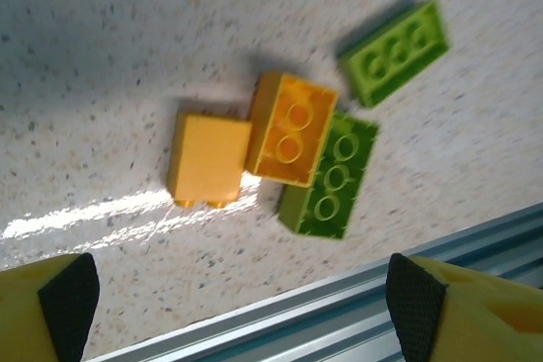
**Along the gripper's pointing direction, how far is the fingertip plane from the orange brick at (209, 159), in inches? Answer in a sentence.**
Only counting the approach direction, the orange brick at (209, 159) is forward of the fingertip plane by 3.1 inches.

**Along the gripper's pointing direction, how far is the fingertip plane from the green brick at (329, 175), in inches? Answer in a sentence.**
Only counting the approach direction, the green brick at (329, 175) is forward of the fingertip plane by 3.8 inches.

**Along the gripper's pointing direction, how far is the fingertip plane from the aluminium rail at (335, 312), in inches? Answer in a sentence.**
Only counting the approach direction, the aluminium rail at (335, 312) is forward of the fingertip plane by 4.1 inches.

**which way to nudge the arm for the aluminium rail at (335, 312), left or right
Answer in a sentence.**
From the hand's current position, the aluminium rail at (335, 312) is to the right.

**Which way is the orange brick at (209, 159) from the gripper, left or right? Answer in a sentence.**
Relative to the gripper, the orange brick at (209, 159) is on the left.

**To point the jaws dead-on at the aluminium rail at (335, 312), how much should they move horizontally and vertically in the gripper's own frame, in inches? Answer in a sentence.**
In the gripper frame, pointing the fingers straight at the aluminium rail at (335, 312) calls for a shift of 2.4 inches to the right and 5.7 inches down.

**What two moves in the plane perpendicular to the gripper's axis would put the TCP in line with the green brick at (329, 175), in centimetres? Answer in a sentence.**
To center the green brick at (329, 175) on the tool axis, the gripper moves 4.3 centimetres to the right and 3.4 centimetres down.

